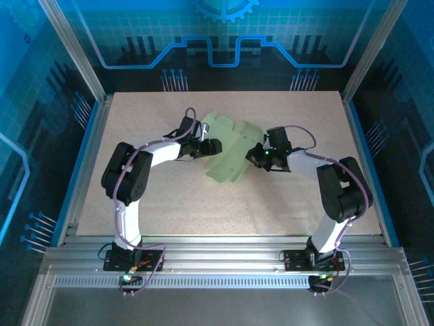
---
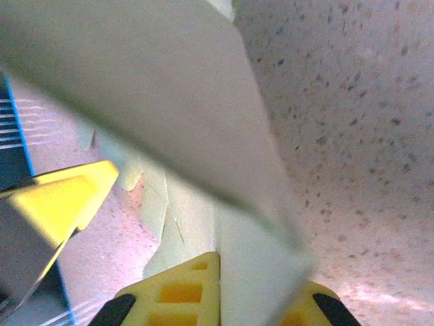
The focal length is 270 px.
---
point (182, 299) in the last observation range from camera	2.8 inches
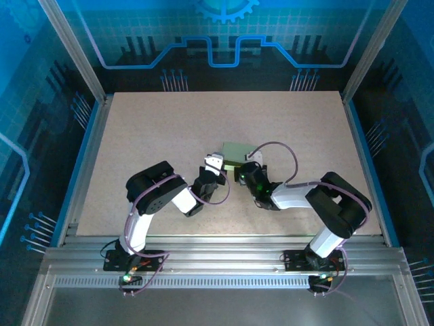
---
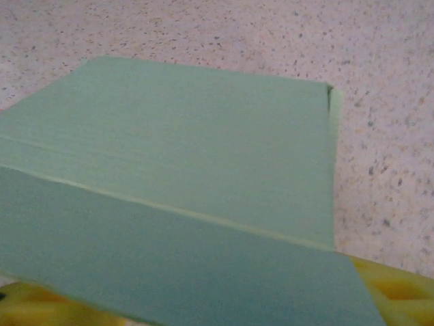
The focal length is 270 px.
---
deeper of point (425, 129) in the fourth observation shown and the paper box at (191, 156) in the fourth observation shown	point (425, 129) in the fourth observation shown
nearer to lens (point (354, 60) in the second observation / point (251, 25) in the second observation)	point (354, 60) in the second observation
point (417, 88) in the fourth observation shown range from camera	7.4 inches
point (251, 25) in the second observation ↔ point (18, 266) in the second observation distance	6.7 inches
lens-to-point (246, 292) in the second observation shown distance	2.5 inches
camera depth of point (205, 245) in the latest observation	2.9 inches
